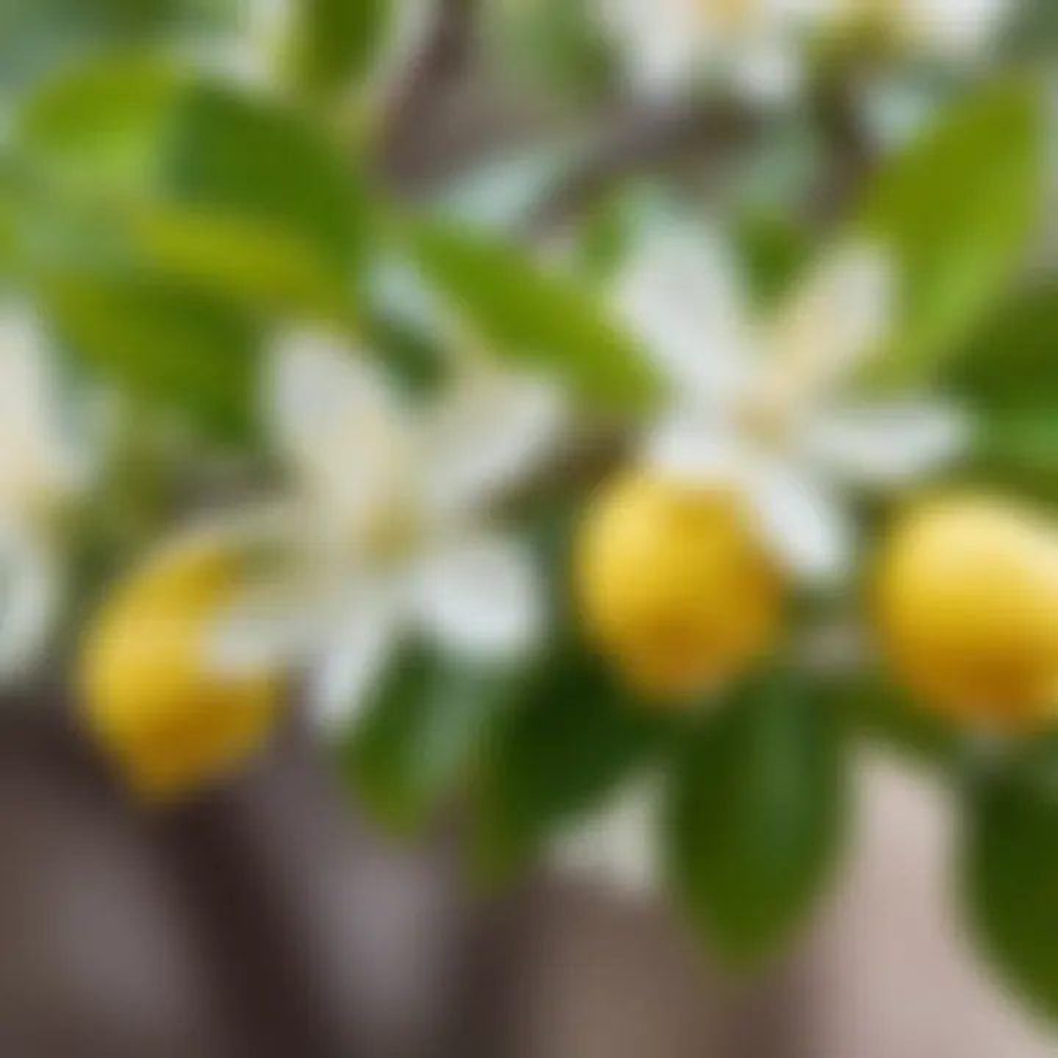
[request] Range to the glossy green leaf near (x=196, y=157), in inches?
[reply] 18.0
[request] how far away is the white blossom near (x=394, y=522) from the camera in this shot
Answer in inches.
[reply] 18.8
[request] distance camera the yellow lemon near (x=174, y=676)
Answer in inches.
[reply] 18.3
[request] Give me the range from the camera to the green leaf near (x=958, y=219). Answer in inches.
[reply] 17.8
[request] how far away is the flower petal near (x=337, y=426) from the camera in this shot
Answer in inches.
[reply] 18.3
